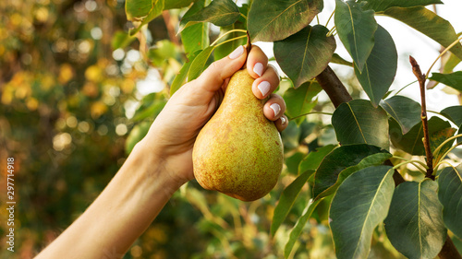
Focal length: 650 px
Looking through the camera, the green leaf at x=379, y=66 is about 22.0 inches away.
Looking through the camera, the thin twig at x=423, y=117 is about 21.3 inches away.
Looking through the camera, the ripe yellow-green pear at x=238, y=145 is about 23.2 inches away.
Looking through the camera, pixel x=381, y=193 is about 20.4 inches away.
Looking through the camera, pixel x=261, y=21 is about 22.6 inches away.
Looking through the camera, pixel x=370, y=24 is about 21.2 inches away.
